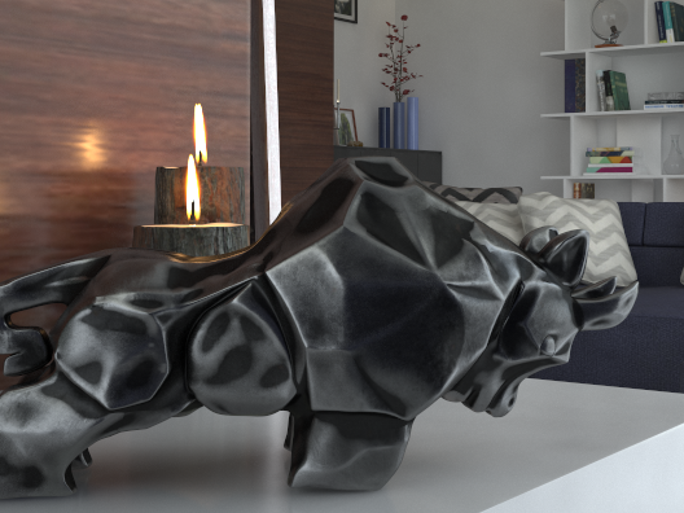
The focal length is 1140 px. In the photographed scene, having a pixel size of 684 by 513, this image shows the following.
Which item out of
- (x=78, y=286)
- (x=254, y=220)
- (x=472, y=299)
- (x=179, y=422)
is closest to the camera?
(x=472, y=299)

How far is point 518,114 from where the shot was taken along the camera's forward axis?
6936 mm

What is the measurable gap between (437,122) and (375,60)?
1.87ft

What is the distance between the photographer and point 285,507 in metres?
0.50

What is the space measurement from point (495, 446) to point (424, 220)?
15 centimetres

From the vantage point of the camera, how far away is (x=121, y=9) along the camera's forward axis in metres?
0.87

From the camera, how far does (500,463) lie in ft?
1.85

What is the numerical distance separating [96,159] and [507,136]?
6.29 metres

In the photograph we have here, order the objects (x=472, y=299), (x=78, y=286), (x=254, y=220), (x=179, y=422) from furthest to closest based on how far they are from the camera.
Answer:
(x=254, y=220)
(x=179, y=422)
(x=78, y=286)
(x=472, y=299)

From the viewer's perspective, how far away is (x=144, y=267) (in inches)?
20.2

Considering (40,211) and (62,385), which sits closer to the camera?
(62,385)

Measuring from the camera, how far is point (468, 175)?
23.6 feet

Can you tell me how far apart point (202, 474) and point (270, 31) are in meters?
0.54

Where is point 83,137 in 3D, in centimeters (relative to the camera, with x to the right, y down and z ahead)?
(-19, -9, 85)

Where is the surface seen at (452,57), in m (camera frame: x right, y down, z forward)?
(0.71, -1.27, 7.22)

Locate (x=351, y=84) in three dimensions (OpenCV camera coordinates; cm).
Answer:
(6, -108, 717)

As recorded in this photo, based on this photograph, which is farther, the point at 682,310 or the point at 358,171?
the point at 682,310

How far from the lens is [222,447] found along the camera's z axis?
61cm

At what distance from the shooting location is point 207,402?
0.51 m

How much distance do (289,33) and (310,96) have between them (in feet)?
1.20

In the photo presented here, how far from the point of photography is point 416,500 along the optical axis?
500 millimetres

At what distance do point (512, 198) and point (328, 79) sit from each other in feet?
6.87

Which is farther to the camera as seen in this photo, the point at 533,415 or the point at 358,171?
the point at 533,415
